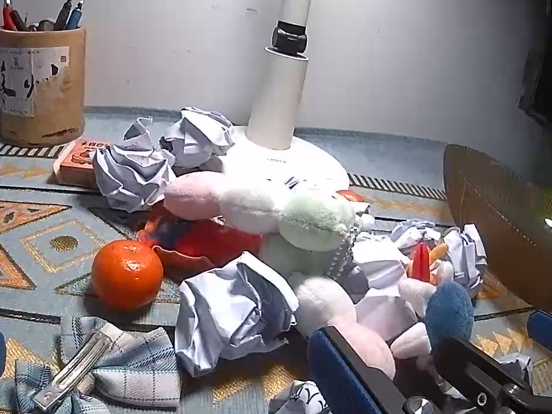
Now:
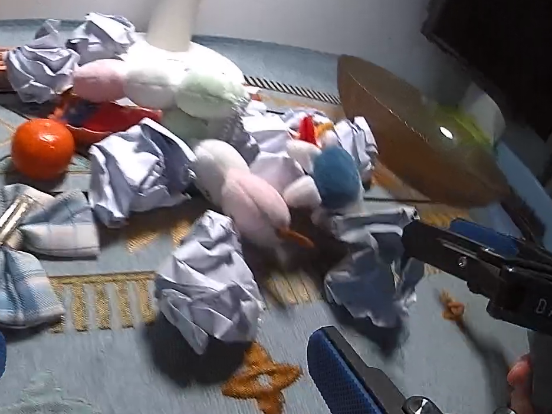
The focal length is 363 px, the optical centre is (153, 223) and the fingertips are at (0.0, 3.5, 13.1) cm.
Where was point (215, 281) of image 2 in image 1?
out of view
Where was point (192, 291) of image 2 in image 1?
out of view
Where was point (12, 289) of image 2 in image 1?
out of view
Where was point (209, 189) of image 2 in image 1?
[309, 335]
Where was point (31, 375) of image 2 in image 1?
out of view
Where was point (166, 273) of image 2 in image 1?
out of view
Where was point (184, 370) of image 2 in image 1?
out of view
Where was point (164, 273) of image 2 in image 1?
out of view
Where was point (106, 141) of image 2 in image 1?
[198, 278]
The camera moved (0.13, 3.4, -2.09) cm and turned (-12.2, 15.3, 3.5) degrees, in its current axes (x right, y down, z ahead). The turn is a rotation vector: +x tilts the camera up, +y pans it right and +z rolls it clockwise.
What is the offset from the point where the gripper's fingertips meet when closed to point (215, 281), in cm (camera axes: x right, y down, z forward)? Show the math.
Same point in image 1: out of view, so can't triangulate
Estimated depth ≈ 15.1 cm
Right of the camera = (x - centre x) * depth / focal length = (215 - 153) * 15.1 / 363 = 2.6 cm
Down from the camera = (y - centre y) * depth / focal length = (281 - 223) * 15.1 / 363 = 2.4 cm
Offset = (right, down, depth) - fingertips = (2.6, 2.4, 15.1) - (0.0, 3.5, 13.1) = (2.6, -1.1, 2.0) cm
Would closing now pinch that exact spot? no
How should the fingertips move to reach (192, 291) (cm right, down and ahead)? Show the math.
Same point in image 1: out of view, so can't triangulate
Estimated depth ≈ 14.2 cm
Right of the camera = (x - centre x) * depth / focal length = (192 - 153) * 14.2 / 363 = 1.5 cm
Down from the camera = (y - centre y) * depth / focal length = (291 - 223) * 14.2 / 363 = 2.7 cm
Offset = (right, down, depth) - fingertips = (1.5, 2.7, 14.2) - (0.0, 3.5, 13.1) = (1.5, -0.8, 1.1) cm
Would closing now pinch that exact spot? maybe
